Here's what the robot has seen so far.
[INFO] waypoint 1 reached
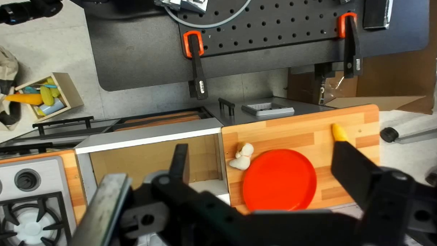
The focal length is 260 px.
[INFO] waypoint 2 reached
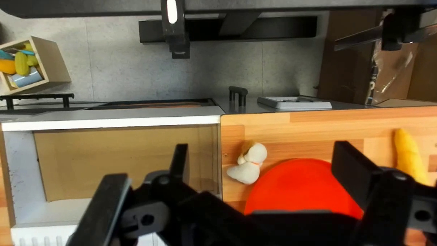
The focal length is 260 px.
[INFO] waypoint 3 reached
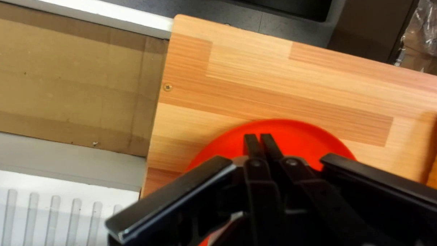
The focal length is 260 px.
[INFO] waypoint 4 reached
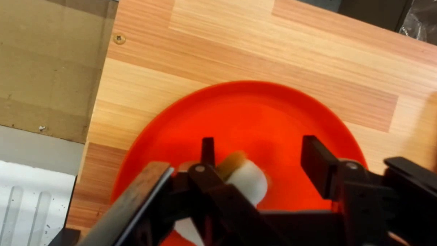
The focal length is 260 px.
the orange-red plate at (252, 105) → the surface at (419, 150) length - 15.0 centimetres
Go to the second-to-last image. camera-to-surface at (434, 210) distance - 9.8 centimetres
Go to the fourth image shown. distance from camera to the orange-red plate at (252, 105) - 20.0 centimetres
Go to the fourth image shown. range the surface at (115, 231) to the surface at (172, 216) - 3.5 centimetres
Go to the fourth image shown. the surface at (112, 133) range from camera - 19.1 centimetres
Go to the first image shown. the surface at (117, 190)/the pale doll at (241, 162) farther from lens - The pale doll at (241, 162)
